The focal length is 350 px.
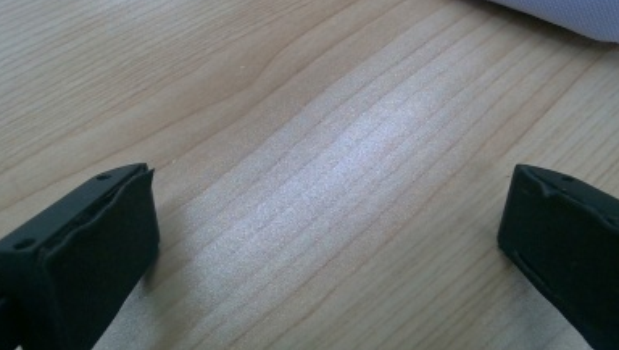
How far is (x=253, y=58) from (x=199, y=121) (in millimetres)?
30

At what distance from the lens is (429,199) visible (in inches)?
4.04

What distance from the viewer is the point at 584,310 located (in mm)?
66

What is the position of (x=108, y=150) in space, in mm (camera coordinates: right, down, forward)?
(-62, -7, 107)

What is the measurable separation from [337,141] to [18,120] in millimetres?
102

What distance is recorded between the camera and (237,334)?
8.8cm

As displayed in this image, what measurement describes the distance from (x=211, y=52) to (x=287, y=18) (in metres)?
0.031

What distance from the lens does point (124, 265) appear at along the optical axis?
71mm

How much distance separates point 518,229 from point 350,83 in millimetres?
67

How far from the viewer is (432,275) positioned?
0.094 metres

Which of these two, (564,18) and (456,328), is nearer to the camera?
(456,328)

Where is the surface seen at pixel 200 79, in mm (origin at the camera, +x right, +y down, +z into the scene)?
(-37, -32, 117)

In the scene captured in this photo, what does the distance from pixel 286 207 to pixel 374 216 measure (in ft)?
0.084

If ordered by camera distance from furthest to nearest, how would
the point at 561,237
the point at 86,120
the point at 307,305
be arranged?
the point at 86,120, the point at 307,305, the point at 561,237

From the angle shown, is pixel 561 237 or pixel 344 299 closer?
pixel 561 237

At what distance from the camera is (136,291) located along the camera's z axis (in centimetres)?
9.1

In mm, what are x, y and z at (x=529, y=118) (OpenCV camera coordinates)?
(71, -18, 114)

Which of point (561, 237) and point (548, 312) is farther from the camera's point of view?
point (548, 312)

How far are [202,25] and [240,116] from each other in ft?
0.138

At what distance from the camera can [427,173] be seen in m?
0.106

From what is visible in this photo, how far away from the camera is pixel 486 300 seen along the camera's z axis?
0.302 ft

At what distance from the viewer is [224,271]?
3.68 inches

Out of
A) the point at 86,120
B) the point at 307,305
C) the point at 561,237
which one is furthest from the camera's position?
the point at 86,120
